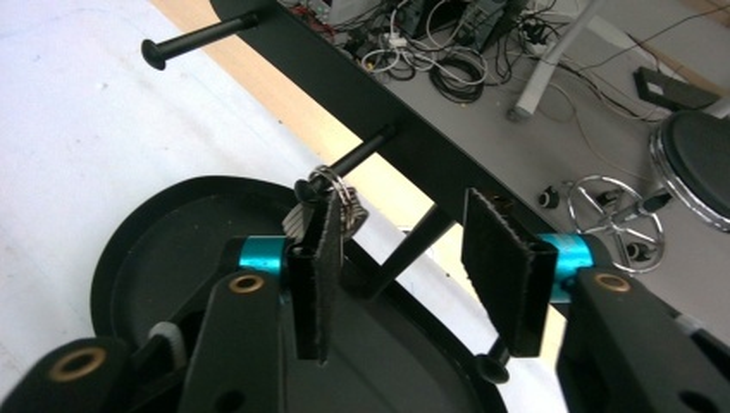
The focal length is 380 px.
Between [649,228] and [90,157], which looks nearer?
[90,157]

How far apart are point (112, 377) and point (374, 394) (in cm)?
23.5

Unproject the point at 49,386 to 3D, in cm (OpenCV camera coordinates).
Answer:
(-4.2, 2.4, 5.0)

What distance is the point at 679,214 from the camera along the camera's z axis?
4.677ft

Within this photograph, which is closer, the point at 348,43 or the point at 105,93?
the point at 105,93

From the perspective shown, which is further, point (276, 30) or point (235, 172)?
point (235, 172)

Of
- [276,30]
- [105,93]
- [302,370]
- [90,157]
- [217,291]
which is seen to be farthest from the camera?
[105,93]

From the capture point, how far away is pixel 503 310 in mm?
80

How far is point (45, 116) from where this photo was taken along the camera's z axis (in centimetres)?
29.0

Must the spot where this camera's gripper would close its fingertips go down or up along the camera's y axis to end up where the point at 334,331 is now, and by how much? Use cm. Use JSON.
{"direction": "down", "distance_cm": 8.3}

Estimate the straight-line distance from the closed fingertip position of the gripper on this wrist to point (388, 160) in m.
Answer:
0.030

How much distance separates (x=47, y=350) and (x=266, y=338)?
252 mm

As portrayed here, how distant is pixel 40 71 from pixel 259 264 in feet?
1.186

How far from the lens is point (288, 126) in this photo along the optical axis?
13.48 inches

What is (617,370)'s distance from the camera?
5.3 centimetres

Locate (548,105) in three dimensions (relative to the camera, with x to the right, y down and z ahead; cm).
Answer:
(78.3, -42.7, 158.7)

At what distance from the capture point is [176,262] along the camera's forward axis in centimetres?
26.3

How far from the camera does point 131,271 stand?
25.2 cm

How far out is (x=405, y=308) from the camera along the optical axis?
0.276 m

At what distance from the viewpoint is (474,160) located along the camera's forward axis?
0.349 ft

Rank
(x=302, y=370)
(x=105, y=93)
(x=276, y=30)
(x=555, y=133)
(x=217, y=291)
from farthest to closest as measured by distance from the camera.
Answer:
(x=555, y=133) > (x=105, y=93) > (x=302, y=370) > (x=276, y=30) > (x=217, y=291)

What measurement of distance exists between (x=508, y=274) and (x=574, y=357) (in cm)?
1.9

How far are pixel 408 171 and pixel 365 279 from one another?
17.0 centimetres

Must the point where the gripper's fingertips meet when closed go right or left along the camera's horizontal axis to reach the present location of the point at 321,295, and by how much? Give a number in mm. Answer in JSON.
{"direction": "left", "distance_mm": 18}

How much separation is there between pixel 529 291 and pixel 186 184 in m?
0.250

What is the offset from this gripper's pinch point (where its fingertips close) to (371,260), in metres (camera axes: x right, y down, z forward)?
(-0.004, 0.033, 0.161)

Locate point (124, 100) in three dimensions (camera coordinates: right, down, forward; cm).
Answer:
(-20.2, -8.9, 31.3)
